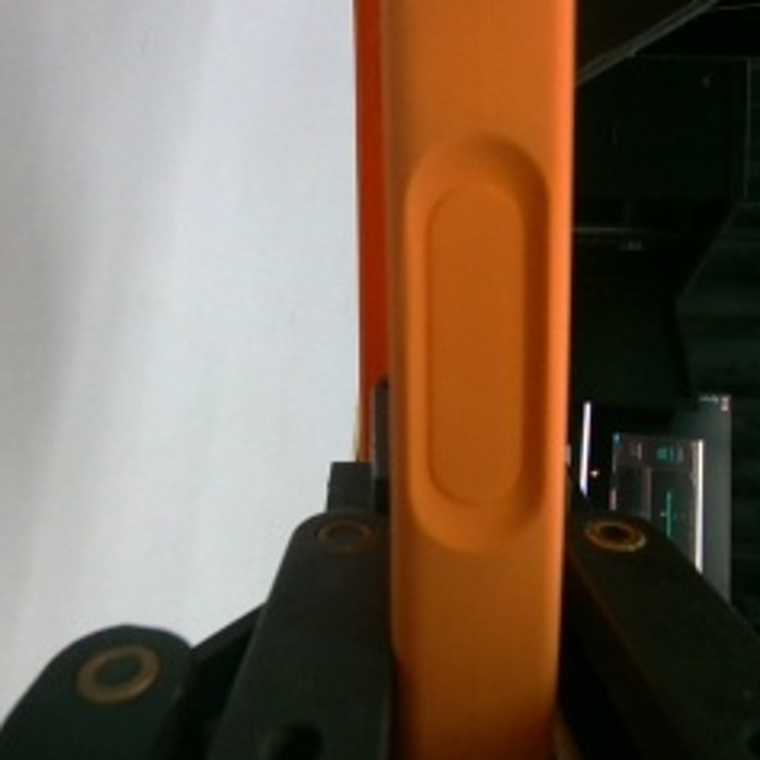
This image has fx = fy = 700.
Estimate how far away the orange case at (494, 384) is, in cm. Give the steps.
Actual span: about 1.2 cm
Edges: (392, 384), (565, 384)
Span in the image = 565 - 392 = 173 px
Distance from the camera = focal length * actual span / span in the image = 700 * 1.2 / 173 = 4.9 cm
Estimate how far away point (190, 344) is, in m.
0.26
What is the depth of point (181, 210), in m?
0.24
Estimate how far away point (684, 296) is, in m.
2.19
